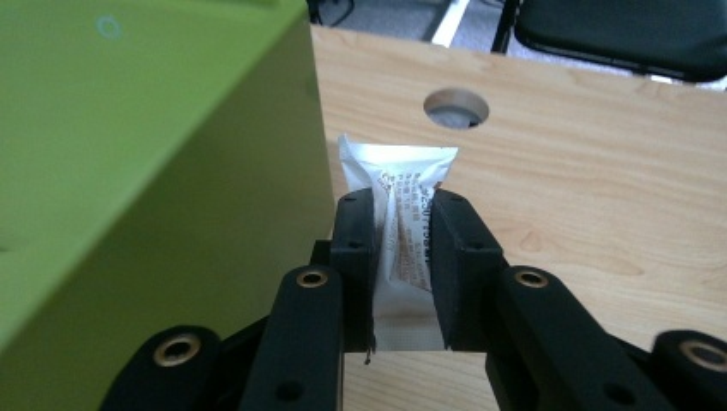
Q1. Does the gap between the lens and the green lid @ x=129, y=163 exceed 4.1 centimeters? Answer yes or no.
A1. yes

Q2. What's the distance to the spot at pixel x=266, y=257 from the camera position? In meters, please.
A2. 0.145

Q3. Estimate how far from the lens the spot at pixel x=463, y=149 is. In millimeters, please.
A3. 257

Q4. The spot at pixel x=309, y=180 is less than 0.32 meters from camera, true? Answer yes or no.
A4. yes

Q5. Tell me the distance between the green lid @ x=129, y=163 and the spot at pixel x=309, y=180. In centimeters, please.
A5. 9.3

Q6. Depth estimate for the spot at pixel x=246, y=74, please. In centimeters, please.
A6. 10.3

